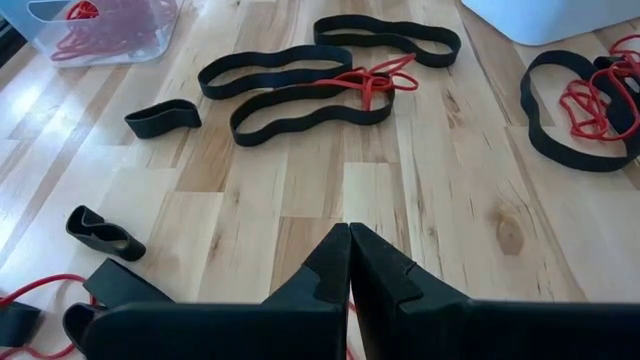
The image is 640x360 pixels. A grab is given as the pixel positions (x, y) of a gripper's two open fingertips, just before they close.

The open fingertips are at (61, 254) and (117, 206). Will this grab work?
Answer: Yes

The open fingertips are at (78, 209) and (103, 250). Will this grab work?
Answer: No

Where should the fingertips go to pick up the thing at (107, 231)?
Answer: [[82, 267], [131, 216]]

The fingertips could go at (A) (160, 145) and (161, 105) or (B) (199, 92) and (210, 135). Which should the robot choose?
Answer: A

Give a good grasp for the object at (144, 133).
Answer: [[116, 140], [215, 107]]

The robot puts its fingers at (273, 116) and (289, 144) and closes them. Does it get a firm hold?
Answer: Yes

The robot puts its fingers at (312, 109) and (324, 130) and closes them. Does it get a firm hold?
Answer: Yes

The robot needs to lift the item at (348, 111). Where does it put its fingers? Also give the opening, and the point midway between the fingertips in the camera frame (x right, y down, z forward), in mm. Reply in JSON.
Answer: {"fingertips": [[297, 108], [329, 136]], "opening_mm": 44, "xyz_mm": [-8, -51, 273]}

